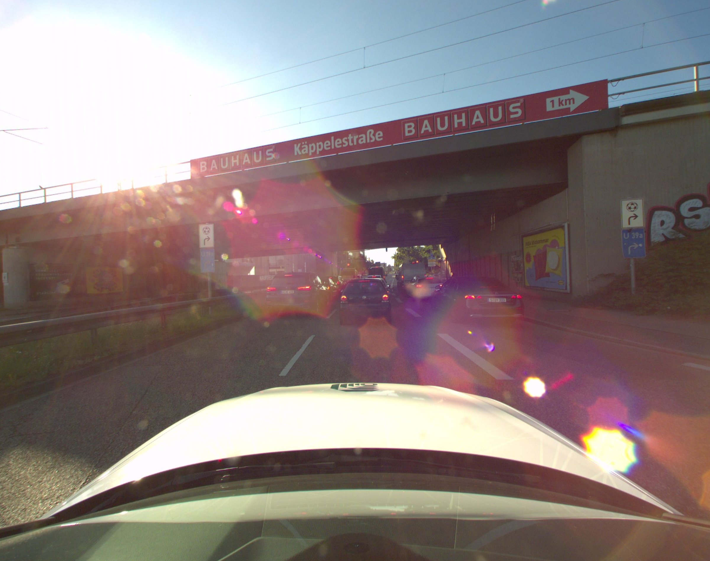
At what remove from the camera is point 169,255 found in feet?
118

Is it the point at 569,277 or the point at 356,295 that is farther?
the point at 569,277

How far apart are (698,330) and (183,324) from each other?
12243mm

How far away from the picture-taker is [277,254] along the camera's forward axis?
43.5 m

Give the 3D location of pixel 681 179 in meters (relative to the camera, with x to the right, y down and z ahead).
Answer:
(10.82, -3.31, 9.60)

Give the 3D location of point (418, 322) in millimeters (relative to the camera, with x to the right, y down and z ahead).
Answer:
(2013, 1312, 9081)

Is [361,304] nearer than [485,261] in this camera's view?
Yes

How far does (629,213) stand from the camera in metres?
9.06

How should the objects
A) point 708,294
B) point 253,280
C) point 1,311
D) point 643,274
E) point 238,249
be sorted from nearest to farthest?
point 708,294 → point 643,274 → point 1,311 → point 238,249 → point 253,280

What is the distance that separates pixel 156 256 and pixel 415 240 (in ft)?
102

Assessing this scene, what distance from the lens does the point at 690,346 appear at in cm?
551

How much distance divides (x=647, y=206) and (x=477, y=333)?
8.24 m

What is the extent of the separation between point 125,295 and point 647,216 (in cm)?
3934

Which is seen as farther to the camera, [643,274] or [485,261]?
[485,261]

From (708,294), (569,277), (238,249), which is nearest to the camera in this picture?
(708,294)

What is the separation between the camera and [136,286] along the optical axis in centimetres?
3083

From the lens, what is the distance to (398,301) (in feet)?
55.0

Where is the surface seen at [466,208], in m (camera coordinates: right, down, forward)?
(6.44, -4.10, 16.63)

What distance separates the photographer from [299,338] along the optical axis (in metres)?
7.05

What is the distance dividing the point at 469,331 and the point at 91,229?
24.8 meters

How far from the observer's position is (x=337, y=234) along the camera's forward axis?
24769mm

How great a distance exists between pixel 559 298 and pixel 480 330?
272 inches

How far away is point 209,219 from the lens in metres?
16.9
